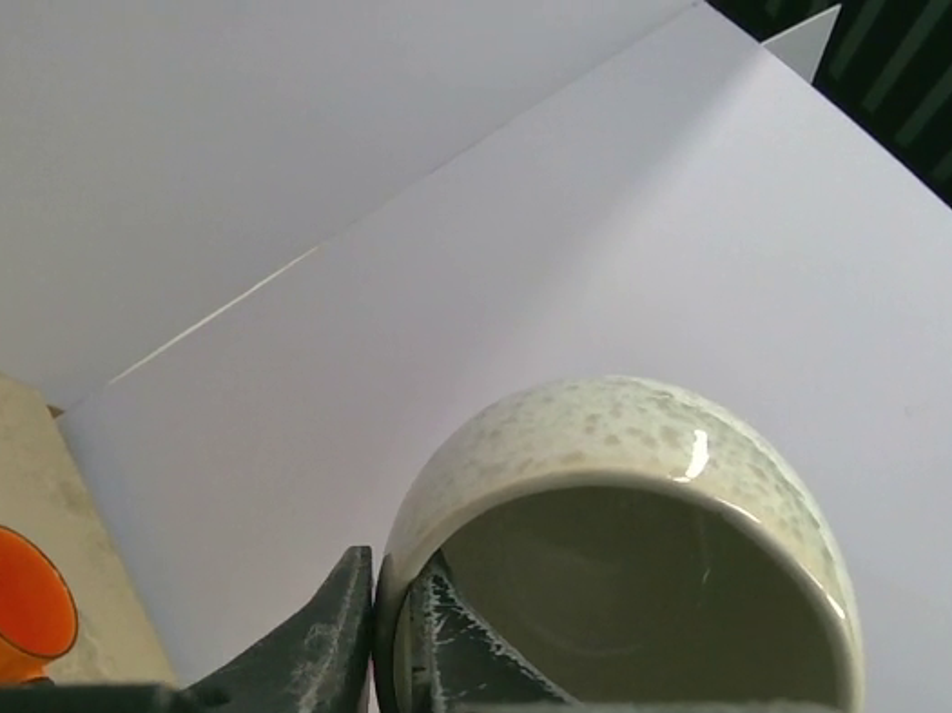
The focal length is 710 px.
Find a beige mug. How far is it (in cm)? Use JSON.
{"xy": [613, 521], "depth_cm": 16.3}
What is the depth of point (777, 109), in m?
0.807
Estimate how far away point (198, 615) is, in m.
0.741
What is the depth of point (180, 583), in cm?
75.5
